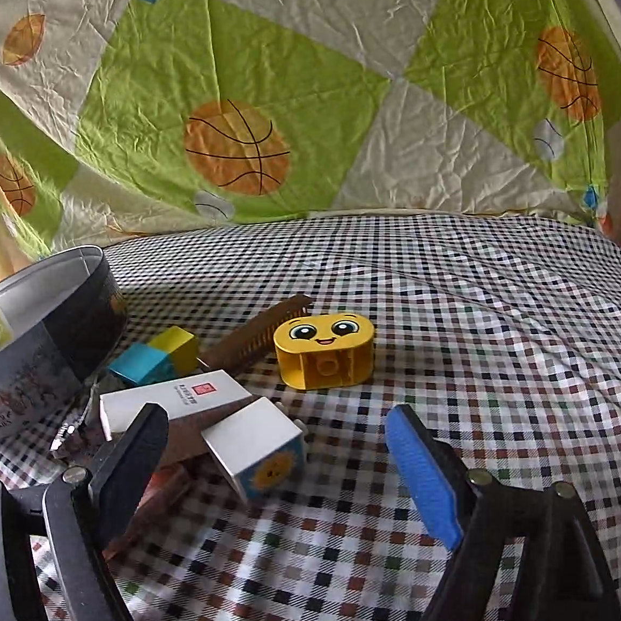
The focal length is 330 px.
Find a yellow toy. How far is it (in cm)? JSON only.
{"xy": [320, 352], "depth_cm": 18.7}
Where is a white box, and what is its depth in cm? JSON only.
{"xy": [201, 400], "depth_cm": 16.0}
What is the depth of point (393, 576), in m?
0.099
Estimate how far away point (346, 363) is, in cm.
19.2
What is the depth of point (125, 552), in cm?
12.0
